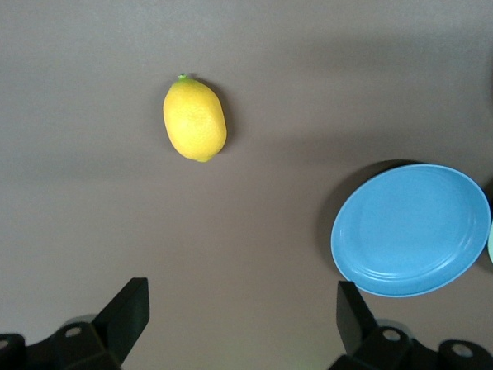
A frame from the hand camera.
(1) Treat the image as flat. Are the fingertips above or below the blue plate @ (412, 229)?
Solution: Below.
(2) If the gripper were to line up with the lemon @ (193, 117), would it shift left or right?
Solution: Left.
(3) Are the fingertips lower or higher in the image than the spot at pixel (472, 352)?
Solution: Higher.
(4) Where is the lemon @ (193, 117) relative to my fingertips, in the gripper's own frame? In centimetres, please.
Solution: Left 5.9 centimetres, up 10.5 centimetres, forward 16.2 centimetres.
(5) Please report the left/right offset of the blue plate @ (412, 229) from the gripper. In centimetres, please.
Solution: Right 20.6 centimetres.
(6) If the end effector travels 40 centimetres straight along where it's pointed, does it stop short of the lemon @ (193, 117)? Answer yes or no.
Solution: No.
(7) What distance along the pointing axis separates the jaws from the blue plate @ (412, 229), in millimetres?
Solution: 255 millimetres.
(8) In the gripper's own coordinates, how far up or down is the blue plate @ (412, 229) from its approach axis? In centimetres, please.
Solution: Down 3.1 centimetres.
